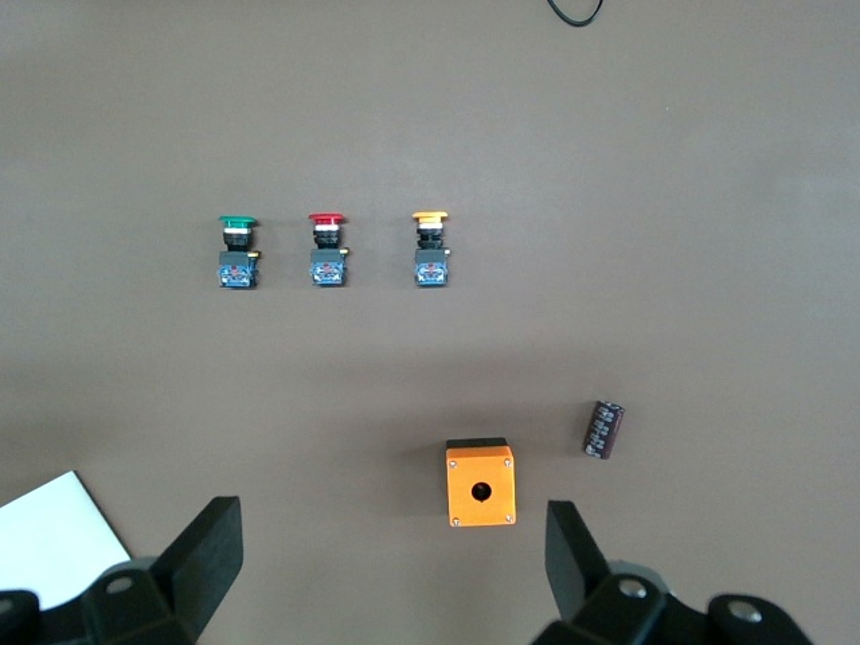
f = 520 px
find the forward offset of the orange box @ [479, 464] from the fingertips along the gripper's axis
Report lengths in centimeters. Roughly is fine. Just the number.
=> 38
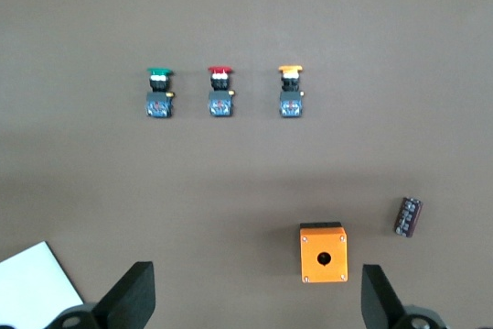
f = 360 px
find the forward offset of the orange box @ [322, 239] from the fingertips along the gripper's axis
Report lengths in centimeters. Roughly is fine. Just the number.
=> 38
